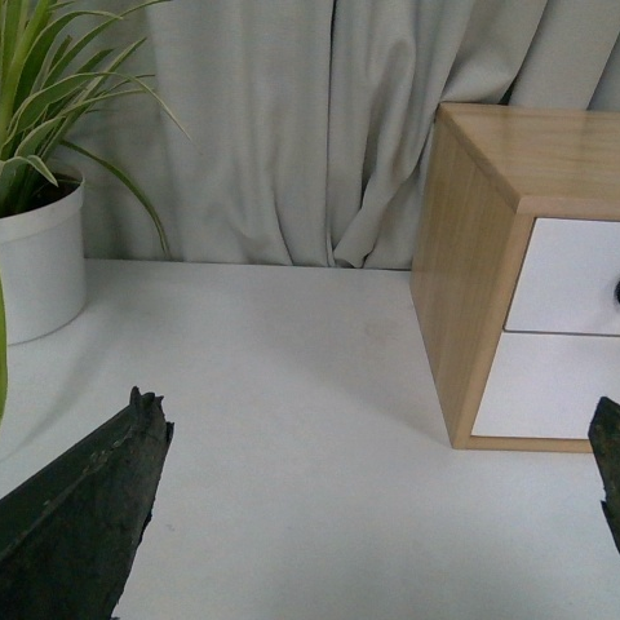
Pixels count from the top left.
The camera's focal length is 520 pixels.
Question: How far must the end effector move forward until its tips are level with the potted spider plant? Give it in centimetres. Format: JSON
Answer: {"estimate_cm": 36.4}

Question: I need to line up with the potted spider plant. How far sideways? Give it in centimetres. Format: JSON Positive means right.
Answer: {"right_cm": -26.2}

Question: Which vertical adjustment, up or down in the camera picture, aims the jaws straight at the potted spider plant? Format: JSON
Answer: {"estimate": "up"}

